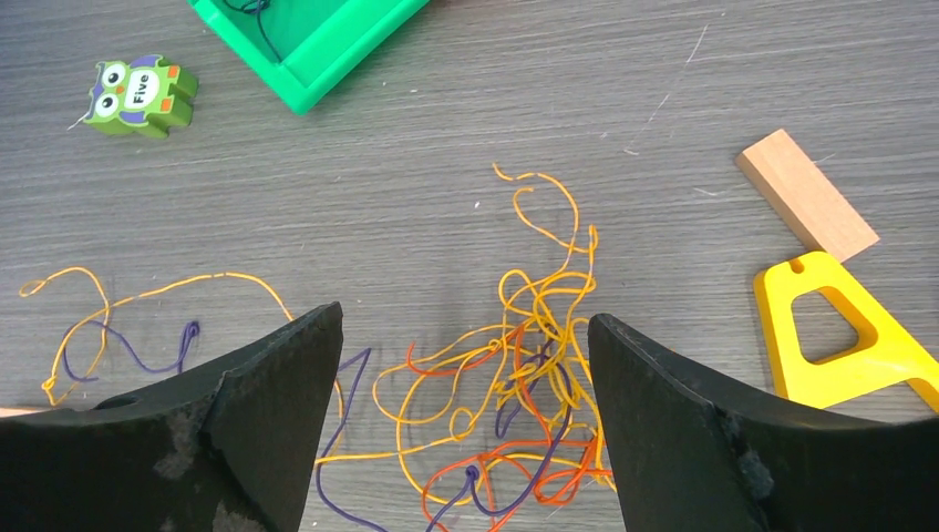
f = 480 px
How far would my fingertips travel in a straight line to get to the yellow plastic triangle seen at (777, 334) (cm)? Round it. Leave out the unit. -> 18
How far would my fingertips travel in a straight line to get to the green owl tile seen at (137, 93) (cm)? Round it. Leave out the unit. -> 32
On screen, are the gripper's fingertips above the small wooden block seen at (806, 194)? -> no
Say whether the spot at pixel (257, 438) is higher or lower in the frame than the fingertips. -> lower
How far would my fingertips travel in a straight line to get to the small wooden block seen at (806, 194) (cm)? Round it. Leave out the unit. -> 21
